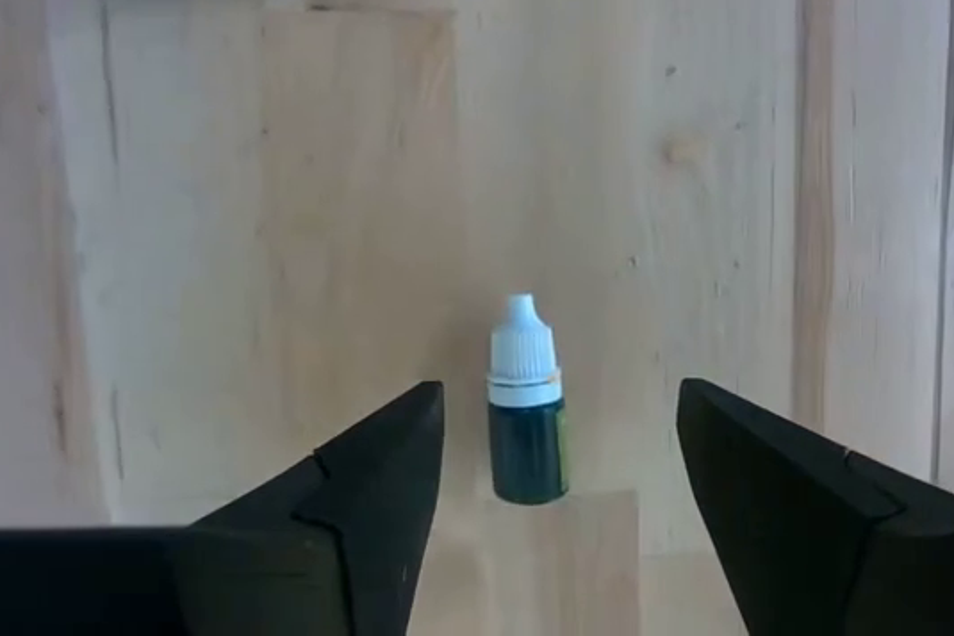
[request] Depth reading at the small dark-green dropper bottle seen at x=530, y=403 (inches)? Return JSON.
[reply] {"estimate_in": 5.2}
[request] What left-right shift would put the TCP in line with the small dark-green dropper bottle seen at x=530, y=403 (inches)? Return JSON. Use signs: + is right.
[reply] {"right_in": -0.3}
